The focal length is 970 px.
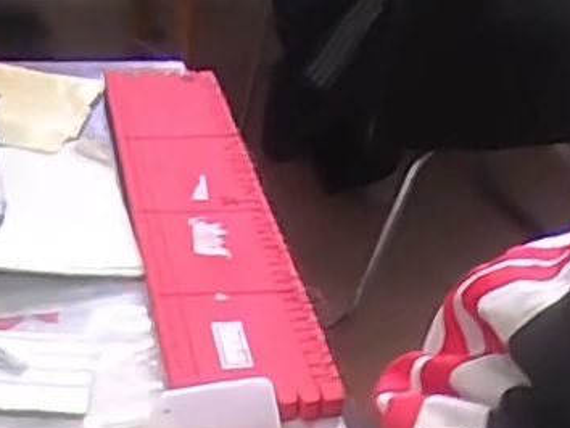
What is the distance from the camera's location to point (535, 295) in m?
0.288

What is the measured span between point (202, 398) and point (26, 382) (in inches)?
3.52

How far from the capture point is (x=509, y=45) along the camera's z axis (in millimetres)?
1279

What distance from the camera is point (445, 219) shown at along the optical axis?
1467mm

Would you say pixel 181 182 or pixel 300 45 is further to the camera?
pixel 300 45

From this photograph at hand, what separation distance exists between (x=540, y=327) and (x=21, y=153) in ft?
1.314

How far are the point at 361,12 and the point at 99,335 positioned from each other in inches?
31.58

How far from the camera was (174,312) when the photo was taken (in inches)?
19.32

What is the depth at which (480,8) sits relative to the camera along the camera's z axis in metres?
1.231

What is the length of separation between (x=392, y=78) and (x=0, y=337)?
0.877 meters

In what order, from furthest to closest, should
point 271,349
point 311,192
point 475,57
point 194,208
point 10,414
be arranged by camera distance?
1. point 311,192
2. point 475,57
3. point 194,208
4. point 271,349
5. point 10,414

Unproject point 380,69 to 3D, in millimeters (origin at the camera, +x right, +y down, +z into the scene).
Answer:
(123, -184, 1250)

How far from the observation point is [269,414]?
1.403 ft

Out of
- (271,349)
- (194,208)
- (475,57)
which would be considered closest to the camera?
(271,349)

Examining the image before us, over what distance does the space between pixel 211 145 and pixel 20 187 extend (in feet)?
0.427

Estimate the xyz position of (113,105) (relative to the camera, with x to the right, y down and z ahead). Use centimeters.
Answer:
(-11.8, -7.4, 66.8)

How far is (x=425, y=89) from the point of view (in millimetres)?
1288

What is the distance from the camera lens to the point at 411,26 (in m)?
1.209

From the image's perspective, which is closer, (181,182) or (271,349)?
(271,349)

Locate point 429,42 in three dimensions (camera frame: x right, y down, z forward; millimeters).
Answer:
(183, -217, 1241)

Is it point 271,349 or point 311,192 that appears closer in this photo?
point 271,349

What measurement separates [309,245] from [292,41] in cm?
58.6

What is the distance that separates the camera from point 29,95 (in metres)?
0.675
